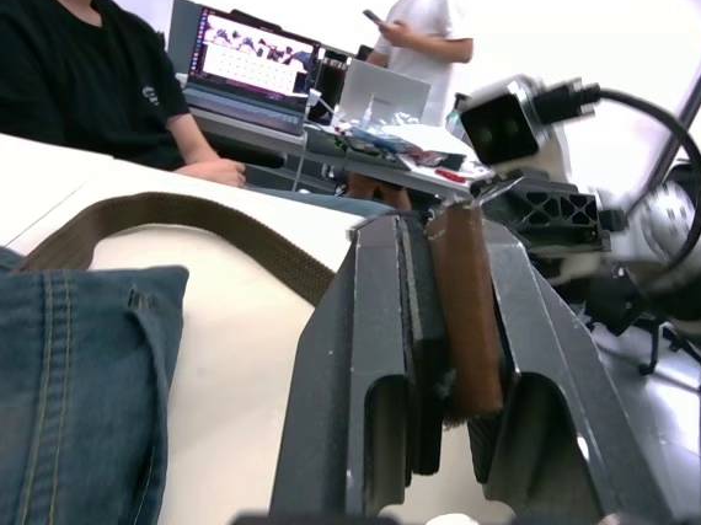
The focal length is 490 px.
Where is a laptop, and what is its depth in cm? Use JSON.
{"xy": [252, 70], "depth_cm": 136.8}
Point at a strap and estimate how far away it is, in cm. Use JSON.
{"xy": [69, 247], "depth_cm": 32.1}
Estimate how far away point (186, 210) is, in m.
0.429
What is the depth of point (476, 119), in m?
0.264
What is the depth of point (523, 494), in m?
0.066
